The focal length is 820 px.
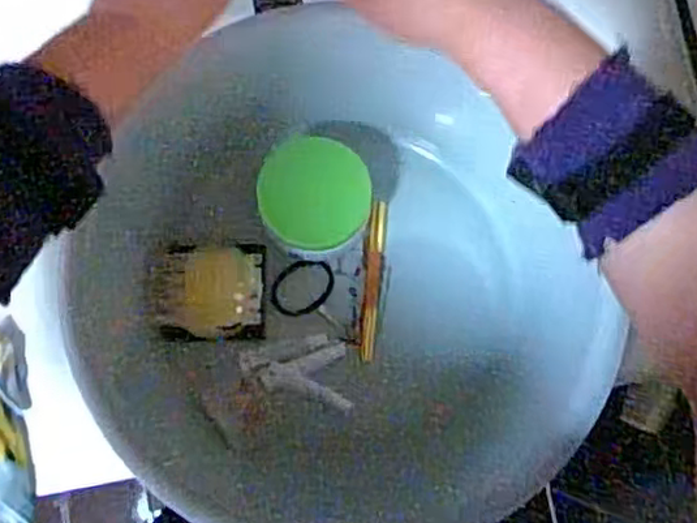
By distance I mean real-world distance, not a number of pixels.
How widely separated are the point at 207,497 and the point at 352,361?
167 mm

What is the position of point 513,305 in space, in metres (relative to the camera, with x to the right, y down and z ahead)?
(0.138, 0.037, 0.681)

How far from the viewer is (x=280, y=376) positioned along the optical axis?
2.200 ft

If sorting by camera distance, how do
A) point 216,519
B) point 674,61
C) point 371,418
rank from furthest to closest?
point 674,61 > point 371,418 > point 216,519

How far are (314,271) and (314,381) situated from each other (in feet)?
0.311

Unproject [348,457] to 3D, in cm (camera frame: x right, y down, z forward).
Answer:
(0.0, 14.9, 62.1)

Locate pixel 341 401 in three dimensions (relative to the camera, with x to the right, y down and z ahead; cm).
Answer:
(-0.5, 11.4, 66.5)

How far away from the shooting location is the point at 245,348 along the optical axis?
67.4 centimetres

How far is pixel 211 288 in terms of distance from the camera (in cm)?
67.7

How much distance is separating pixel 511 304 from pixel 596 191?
0.308 m

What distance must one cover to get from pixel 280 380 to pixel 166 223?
16.0 centimetres

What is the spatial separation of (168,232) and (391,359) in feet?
0.700

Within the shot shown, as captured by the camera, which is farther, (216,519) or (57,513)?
(57,513)

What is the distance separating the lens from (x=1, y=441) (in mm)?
665

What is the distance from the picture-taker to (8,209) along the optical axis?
38.5 centimetres

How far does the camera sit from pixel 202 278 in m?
0.678

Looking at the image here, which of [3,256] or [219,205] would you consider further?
[219,205]

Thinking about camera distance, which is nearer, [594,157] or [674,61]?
[594,157]

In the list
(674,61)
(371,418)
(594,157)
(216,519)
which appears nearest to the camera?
(594,157)

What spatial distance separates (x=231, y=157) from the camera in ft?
2.282

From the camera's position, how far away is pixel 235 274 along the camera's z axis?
0.685 m

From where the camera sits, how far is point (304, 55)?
0.698 m

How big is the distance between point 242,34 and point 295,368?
11.09 inches
